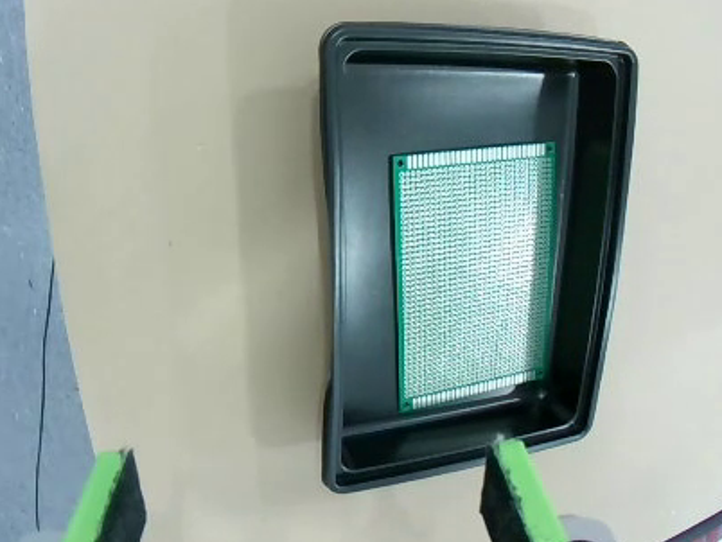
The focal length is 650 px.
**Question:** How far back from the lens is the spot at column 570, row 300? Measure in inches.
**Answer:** 12 inches

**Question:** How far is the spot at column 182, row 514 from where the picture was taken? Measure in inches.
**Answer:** 11 inches

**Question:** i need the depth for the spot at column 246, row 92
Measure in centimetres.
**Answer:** 23 centimetres

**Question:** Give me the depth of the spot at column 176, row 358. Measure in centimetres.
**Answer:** 26 centimetres

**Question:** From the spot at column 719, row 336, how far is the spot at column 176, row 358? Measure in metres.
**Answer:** 0.33 metres

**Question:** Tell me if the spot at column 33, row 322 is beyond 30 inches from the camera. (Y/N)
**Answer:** Y

